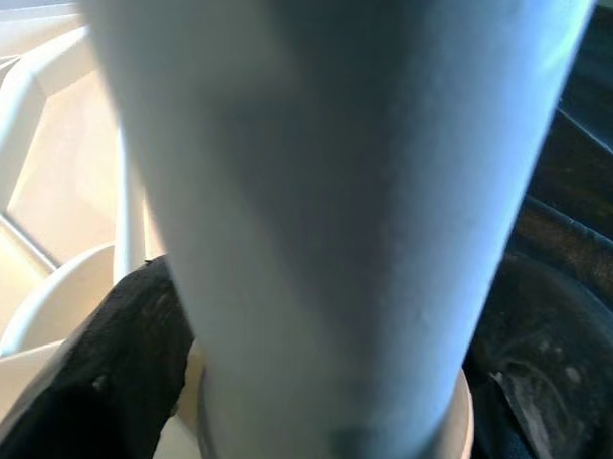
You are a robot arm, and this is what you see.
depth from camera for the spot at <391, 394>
0.061 m.

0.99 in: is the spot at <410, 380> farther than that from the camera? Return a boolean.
True

